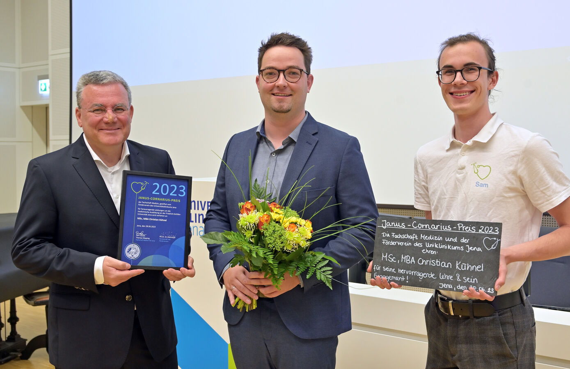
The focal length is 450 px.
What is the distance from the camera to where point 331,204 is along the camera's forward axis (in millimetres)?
1726

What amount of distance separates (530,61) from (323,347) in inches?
96.6

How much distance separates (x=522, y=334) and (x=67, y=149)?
188 centimetres

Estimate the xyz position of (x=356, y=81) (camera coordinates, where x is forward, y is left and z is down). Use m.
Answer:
(3.65, -0.58, -0.83)

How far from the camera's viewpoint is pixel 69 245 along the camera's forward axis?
71.9 inches

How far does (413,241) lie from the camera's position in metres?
1.50

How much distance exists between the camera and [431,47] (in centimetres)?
328

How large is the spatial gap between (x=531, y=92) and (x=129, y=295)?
2792mm

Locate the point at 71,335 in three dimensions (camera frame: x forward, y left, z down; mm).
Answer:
(1795, 852, 606)

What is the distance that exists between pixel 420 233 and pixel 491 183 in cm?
30

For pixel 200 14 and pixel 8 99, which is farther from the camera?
pixel 8 99

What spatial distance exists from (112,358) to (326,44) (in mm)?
2876

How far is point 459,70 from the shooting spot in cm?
157

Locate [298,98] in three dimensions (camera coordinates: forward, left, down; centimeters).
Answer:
(181, -5, -35)

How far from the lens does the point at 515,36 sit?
3010 millimetres

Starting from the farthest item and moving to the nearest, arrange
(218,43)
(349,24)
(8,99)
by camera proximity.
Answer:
(8,99) → (218,43) → (349,24)

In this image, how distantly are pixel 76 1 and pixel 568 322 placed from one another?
6057mm

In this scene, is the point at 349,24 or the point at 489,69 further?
the point at 349,24

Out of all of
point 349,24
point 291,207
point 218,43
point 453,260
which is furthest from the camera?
point 218,43

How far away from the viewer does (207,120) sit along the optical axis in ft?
15.0

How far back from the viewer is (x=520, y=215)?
1.52 metres

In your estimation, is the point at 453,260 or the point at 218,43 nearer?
the point at 453,260

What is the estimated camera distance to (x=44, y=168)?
1.81m
